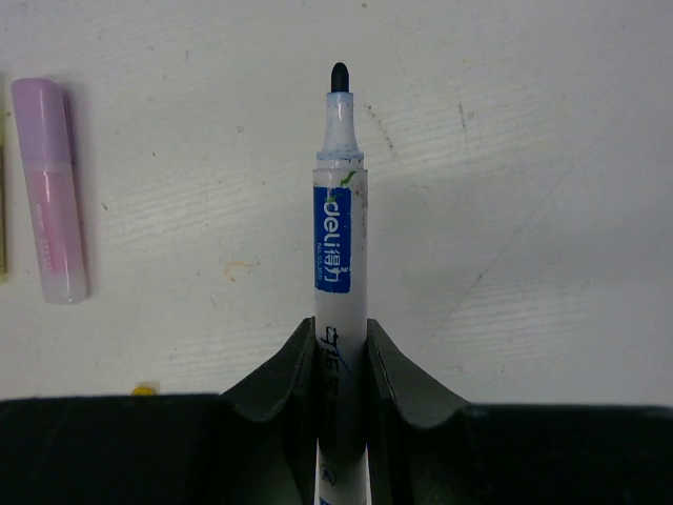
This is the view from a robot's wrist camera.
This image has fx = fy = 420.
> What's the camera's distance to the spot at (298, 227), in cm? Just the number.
21.2
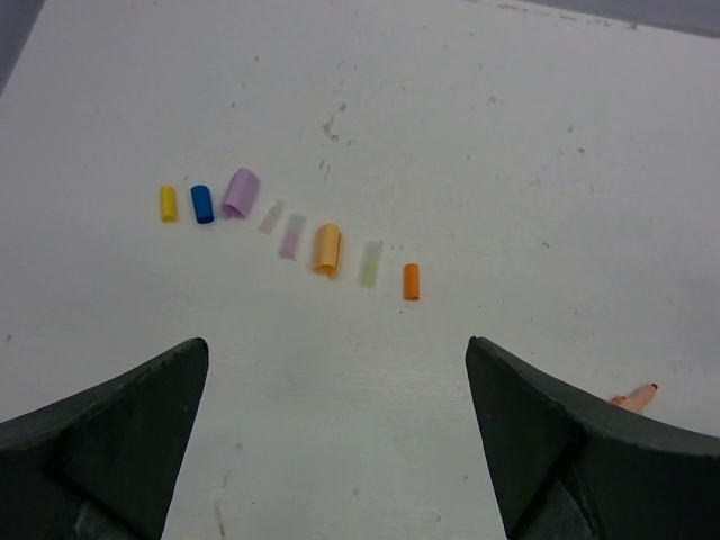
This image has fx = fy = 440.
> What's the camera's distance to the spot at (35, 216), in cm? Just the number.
36.0
